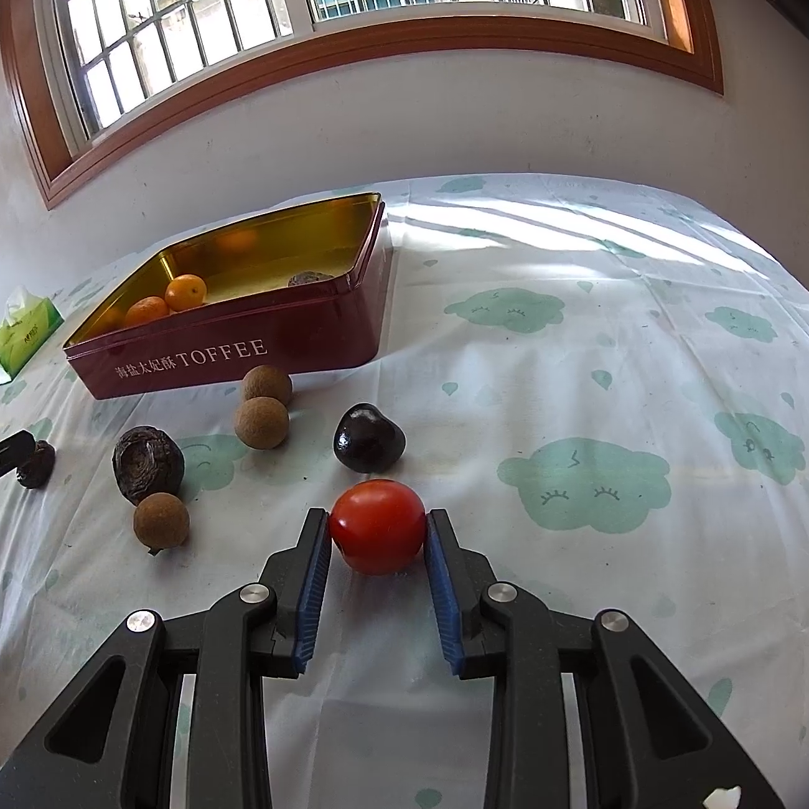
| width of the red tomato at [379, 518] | 1.1 inches |
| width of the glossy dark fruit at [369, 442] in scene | 1.0 inches |
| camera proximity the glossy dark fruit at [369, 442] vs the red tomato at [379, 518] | the red tomato |
